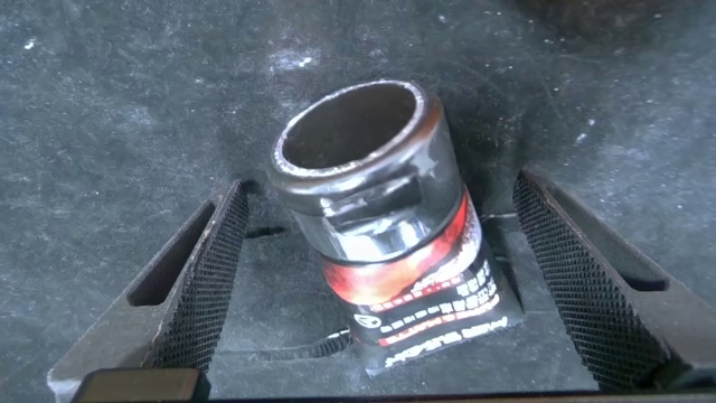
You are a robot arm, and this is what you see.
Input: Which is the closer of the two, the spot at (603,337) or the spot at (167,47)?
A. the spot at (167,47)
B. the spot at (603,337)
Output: B
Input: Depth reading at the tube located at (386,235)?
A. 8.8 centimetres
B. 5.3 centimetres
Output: A
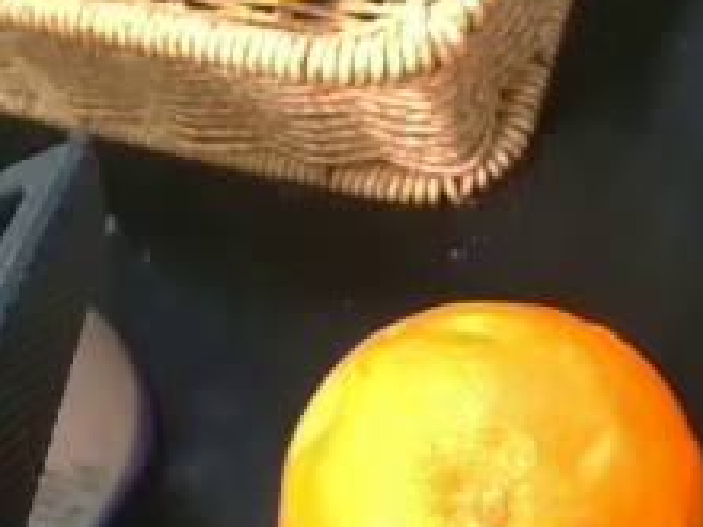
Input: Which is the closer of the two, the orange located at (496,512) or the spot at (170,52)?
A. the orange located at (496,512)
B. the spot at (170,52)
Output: A
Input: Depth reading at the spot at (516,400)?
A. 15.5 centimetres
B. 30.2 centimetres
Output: A
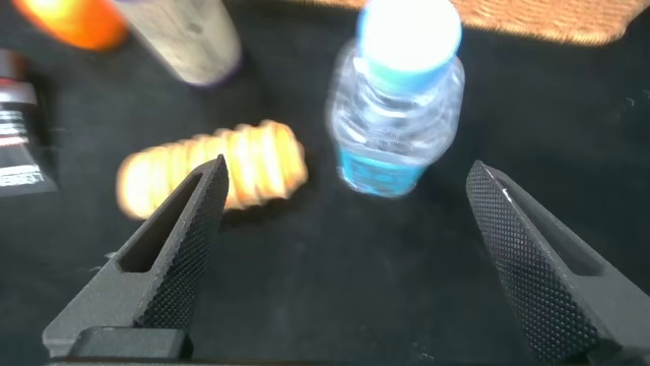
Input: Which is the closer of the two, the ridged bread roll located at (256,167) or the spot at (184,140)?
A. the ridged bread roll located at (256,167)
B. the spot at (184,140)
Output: A
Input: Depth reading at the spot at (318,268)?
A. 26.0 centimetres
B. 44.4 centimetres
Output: A
